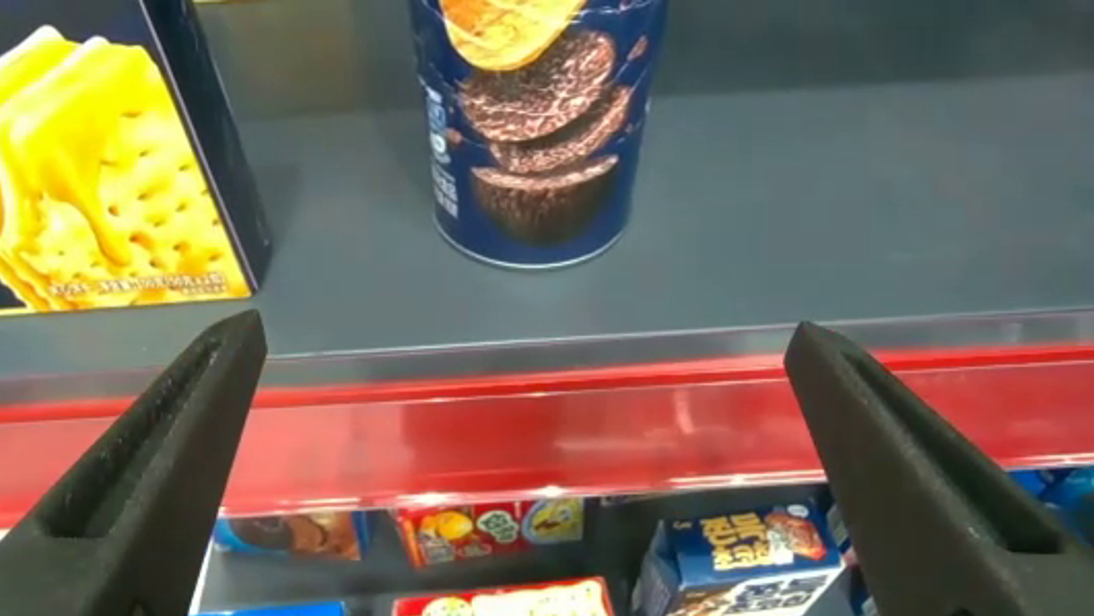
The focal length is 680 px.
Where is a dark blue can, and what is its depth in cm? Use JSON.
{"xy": [532, 124], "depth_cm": 17.0}
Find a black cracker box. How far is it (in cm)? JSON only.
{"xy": [19, 167], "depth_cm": 17.0}
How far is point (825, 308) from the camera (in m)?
0.200
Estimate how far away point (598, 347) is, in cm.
19.5
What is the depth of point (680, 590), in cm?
39.8
